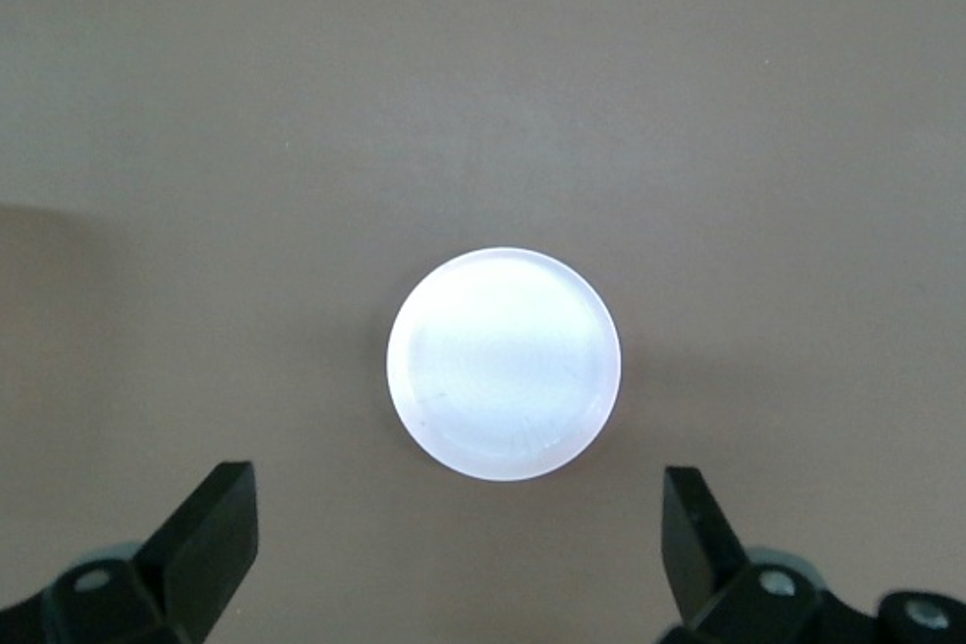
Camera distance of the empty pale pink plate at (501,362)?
Close to 21.9in.

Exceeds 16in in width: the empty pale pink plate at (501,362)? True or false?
false

